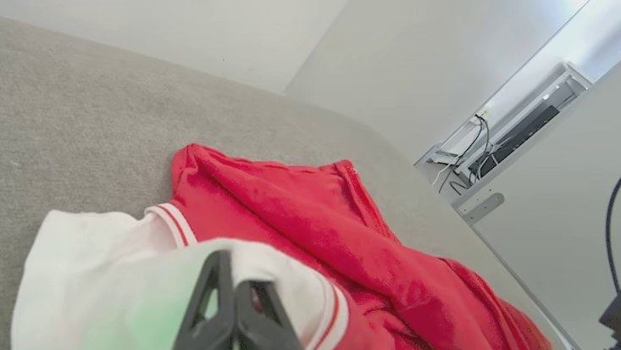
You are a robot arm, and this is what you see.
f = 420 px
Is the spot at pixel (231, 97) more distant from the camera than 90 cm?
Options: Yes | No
No
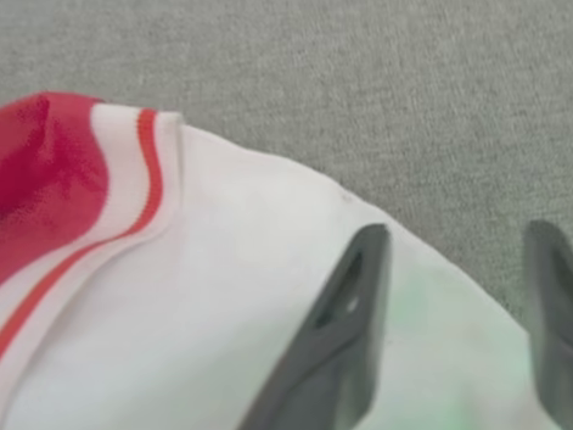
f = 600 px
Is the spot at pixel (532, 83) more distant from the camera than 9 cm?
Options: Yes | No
Yes
